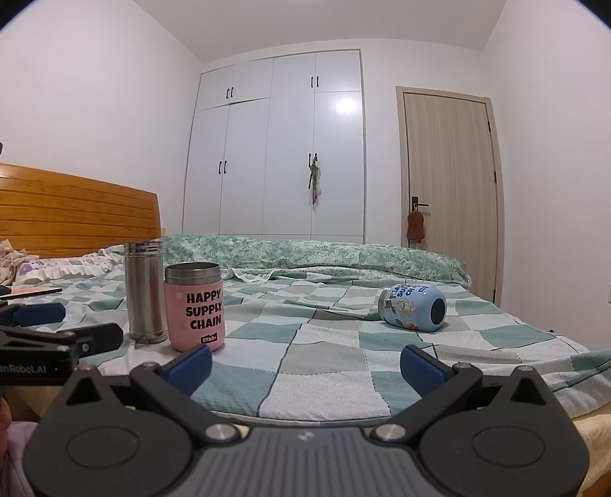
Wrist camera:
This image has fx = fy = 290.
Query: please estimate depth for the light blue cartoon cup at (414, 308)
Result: about 18.1 in
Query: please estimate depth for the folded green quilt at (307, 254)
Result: about 48.5 in
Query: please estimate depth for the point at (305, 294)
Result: about 34.4 in
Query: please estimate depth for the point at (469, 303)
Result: about 22.9 in
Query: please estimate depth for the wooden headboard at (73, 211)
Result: about 53.3 in
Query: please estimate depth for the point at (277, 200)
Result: about 99.1 in
